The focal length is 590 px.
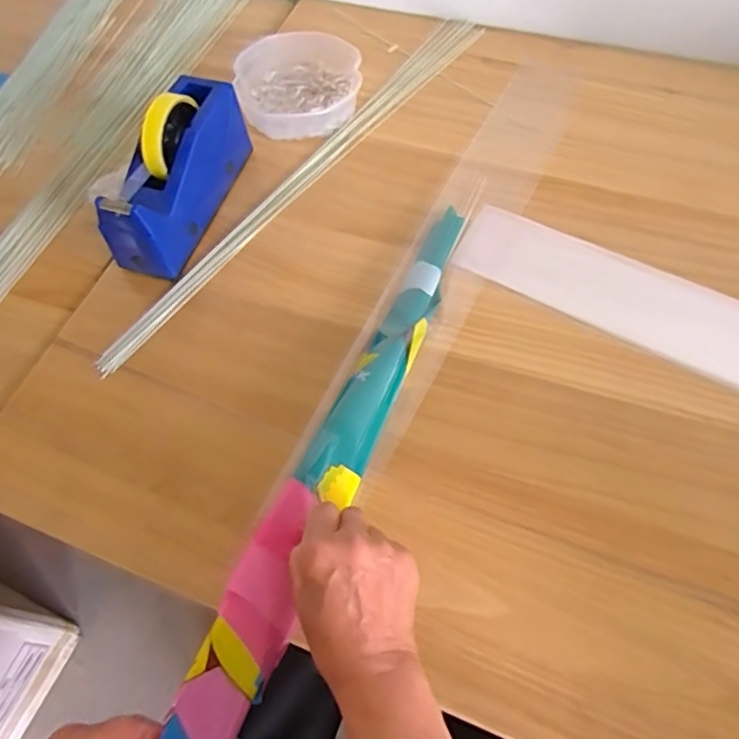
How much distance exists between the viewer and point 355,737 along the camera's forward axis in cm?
33.5

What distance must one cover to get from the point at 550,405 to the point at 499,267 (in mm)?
153

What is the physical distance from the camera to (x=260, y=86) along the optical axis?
724 millimetres

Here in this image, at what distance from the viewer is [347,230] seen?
2.071ft

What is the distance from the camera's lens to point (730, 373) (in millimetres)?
542

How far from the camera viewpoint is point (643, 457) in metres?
0.51

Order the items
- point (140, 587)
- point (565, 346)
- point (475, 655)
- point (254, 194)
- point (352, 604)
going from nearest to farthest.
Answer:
1. point (352, 604)
2. point (475, 655)
3. point (565, 346)
4. point (254, 194)
5. point (140, 587)

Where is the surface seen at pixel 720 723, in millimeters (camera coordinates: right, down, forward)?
(232, 233, 416)

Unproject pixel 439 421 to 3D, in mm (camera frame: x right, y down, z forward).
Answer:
(59, 42, 507)

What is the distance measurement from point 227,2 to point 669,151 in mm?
664

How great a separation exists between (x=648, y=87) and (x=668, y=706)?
2.218 ft

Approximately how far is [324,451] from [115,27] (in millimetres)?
753

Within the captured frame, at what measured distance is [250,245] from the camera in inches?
24.38

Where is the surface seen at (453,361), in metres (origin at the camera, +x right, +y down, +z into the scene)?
(0.075, -0.009, 0.534)

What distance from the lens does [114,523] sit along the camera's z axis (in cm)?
48.6

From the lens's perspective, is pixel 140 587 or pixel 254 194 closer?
pixel 254 194

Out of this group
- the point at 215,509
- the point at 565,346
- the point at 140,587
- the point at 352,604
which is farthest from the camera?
the point at 140,587

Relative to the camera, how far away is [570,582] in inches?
17.96

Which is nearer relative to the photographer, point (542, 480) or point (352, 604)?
point (352, 604)

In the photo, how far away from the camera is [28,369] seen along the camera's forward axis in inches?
21.59

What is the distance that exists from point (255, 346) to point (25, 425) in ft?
0.72

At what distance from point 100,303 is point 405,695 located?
462 mm
